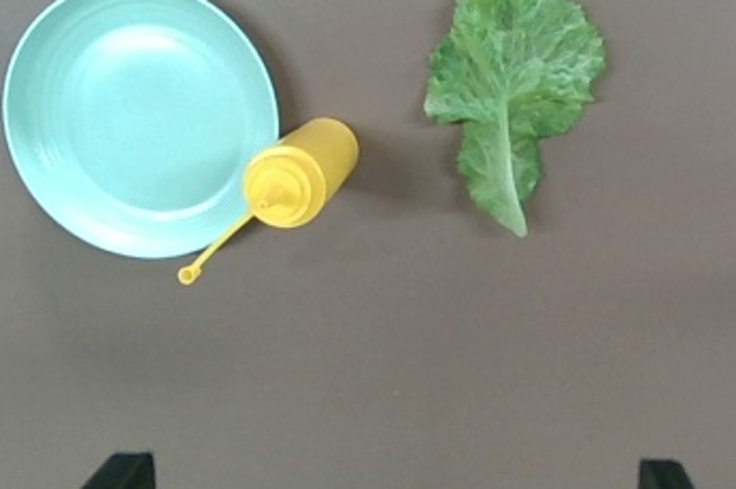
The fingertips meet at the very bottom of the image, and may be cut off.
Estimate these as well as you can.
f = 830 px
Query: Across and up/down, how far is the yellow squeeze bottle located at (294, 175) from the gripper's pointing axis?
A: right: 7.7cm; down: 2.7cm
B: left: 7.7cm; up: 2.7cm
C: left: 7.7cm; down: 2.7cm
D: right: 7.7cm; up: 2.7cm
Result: B
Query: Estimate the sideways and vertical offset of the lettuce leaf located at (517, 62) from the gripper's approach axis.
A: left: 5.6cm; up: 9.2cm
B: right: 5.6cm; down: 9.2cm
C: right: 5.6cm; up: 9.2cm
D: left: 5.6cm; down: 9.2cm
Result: C
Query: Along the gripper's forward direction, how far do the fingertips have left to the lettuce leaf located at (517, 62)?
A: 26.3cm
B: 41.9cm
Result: B
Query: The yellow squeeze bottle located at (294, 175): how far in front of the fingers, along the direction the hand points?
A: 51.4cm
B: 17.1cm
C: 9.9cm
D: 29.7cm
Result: D
